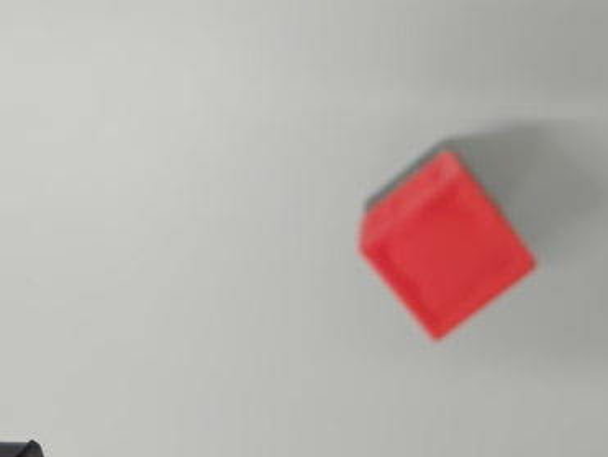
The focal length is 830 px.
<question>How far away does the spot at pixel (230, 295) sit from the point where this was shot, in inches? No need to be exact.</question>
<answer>18</answer>
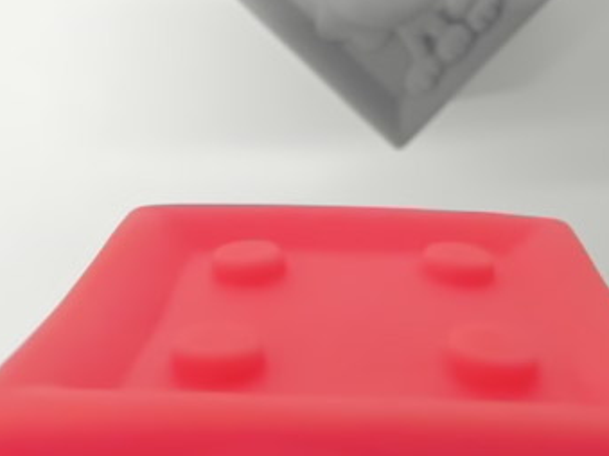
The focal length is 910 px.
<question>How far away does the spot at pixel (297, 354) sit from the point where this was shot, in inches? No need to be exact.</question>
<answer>3</answer>
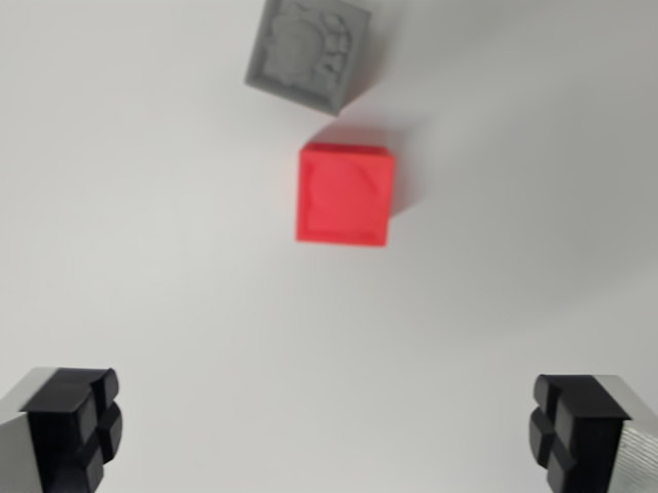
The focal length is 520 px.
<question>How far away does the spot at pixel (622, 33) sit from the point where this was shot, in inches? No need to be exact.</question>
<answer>12</answer>
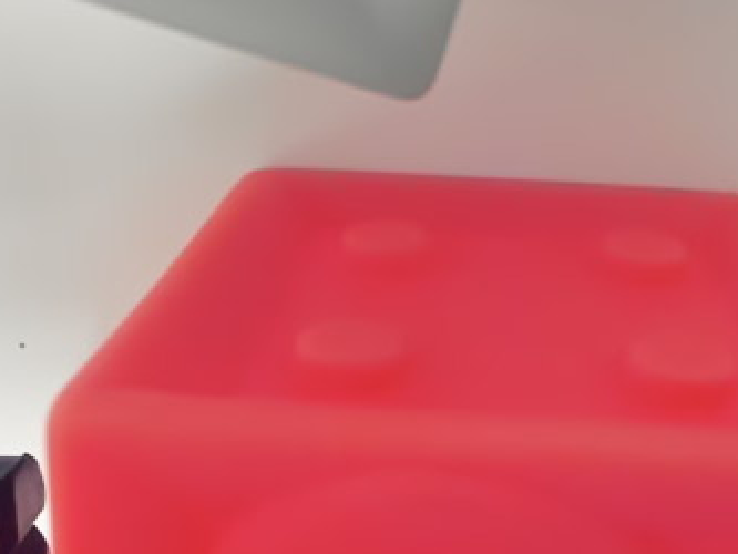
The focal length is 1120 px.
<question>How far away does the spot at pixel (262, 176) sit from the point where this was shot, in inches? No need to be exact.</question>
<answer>4</answer>
